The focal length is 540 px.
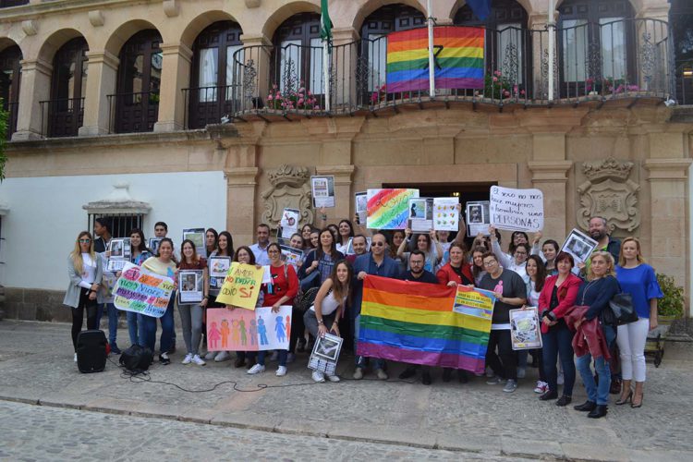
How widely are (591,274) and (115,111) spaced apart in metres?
11.8

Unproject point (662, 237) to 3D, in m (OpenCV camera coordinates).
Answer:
(5.57, 0.12, 9.41)

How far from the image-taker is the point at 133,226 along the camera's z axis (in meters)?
12.2

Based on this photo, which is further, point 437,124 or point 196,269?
point 437,124

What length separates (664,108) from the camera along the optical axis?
9.18 metres

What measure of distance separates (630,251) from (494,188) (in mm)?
2209

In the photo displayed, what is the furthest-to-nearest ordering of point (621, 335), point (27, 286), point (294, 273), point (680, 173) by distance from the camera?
point (27, 286) > point (680, 173) > point (294, 273) > point (621, 335)

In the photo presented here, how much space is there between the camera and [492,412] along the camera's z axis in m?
5.65

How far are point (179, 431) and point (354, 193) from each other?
6.56 m

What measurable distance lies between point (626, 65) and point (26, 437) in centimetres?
1115

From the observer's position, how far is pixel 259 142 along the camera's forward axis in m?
11.4

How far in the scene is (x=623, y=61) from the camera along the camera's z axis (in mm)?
10422

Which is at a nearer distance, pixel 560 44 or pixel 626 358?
pixel 626 358

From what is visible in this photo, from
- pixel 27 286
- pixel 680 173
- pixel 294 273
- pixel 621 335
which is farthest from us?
pixel 27 286

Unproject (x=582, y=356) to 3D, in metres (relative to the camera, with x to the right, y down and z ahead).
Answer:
(2.44, 1.29, 5.54)

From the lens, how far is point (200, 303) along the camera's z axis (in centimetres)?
760

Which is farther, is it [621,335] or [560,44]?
[560,44]

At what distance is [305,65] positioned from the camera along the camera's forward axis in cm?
1187

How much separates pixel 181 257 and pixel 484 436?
4.85 meters

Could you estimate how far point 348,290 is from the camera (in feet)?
22.9

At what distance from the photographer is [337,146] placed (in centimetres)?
1093

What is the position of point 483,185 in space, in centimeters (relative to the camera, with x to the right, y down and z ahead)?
(271, -90, 1055)

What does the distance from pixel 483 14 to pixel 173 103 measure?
7.03 meters
